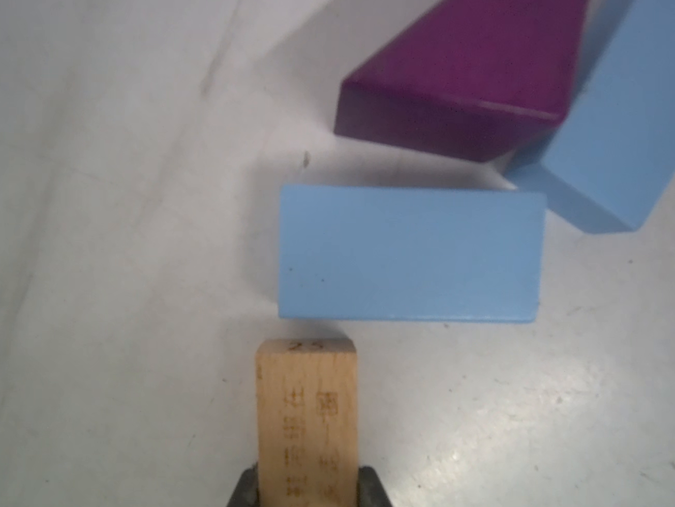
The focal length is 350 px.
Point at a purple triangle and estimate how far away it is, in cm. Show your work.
Position in the image: (469, 71)
Opposite edges: (390, 41), (574, 76)
Size in the image = sqrt((574 - 390)^2 + (76 - 41)^2) = 187 px
Actual size: about 3.2 cm
Depth = focal length * actual size / size in the image = 350 * 3.2 / 187 = 6.0 cm
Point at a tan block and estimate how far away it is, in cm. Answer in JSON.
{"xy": [306, 415], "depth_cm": 7.7}
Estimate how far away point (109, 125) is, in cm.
8.6
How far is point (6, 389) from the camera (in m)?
0.093
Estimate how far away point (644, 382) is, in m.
0.093
